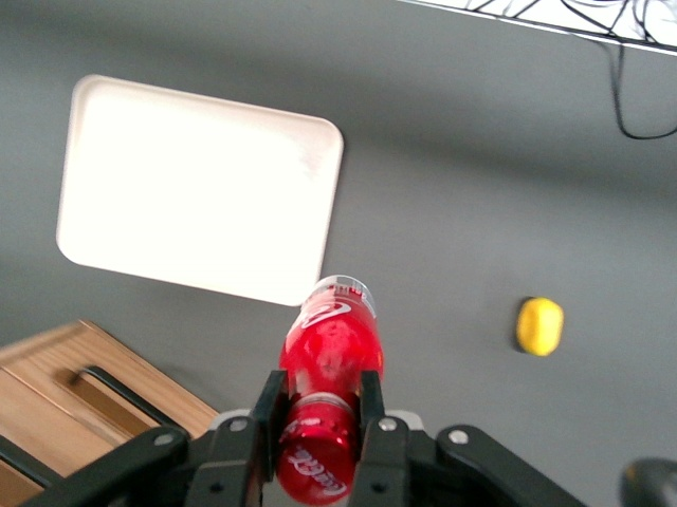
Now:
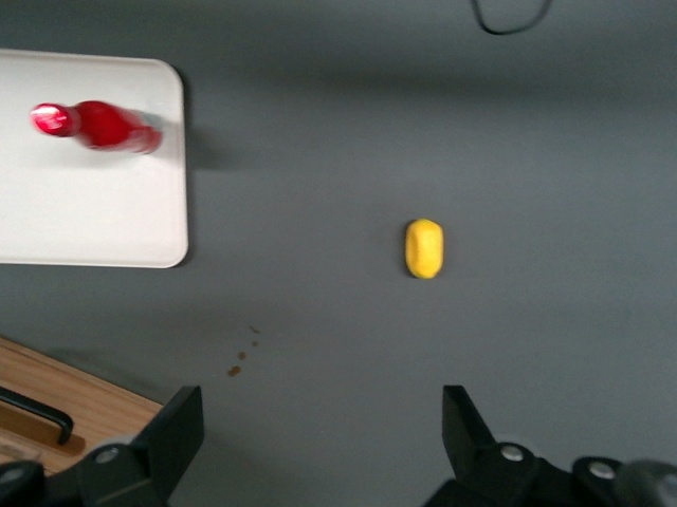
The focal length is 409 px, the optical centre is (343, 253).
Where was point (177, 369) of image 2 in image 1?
hidden
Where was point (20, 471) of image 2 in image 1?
on the gripper
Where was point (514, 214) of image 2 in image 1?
[629, 306]
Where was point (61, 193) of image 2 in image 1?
[212, 221]
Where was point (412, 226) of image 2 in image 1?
[530, 302]
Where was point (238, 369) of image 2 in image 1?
hidden
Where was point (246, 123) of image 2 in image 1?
[392, 184]
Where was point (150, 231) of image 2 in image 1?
[283, 268]
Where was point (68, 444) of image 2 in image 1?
hidden
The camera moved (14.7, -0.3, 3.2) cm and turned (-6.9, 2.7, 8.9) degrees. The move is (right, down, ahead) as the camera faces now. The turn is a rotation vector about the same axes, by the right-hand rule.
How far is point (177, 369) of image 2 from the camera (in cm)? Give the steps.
Same point in image 1: hidden, so can't triangulate
Estimated depth ≈ 60.0 cm
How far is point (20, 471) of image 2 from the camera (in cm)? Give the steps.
Same point in image 1: it moves with the camera, so can't triangulate
Estimated depth ≈ 9.1 cm
